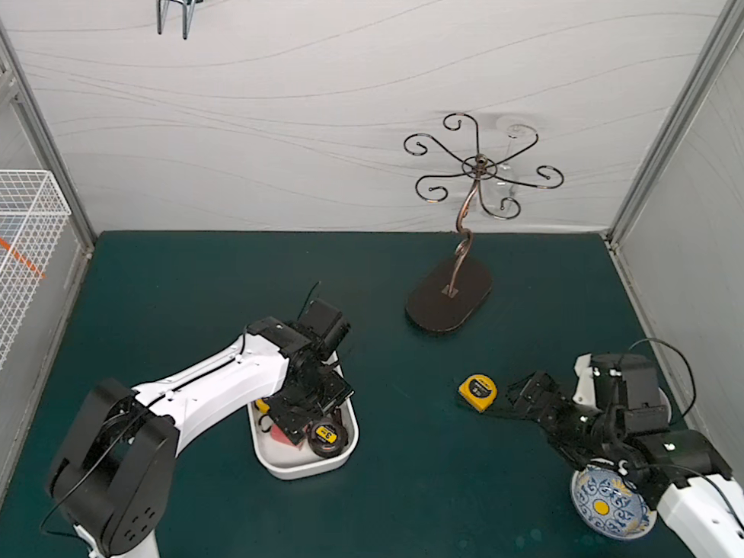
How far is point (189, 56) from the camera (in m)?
0.949
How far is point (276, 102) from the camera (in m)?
1.014
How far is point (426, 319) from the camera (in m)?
1.082
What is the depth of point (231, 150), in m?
1.088
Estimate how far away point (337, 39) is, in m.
0.928
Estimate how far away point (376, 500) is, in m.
0.866
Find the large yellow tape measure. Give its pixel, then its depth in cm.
(477, 389), 96.9 cm
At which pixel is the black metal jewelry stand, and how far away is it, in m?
(449, 298), 1.110 m
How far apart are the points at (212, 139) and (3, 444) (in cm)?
64.9
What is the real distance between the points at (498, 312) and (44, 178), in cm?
82.9
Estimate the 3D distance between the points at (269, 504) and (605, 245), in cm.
90.7
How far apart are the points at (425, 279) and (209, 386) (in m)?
0.662
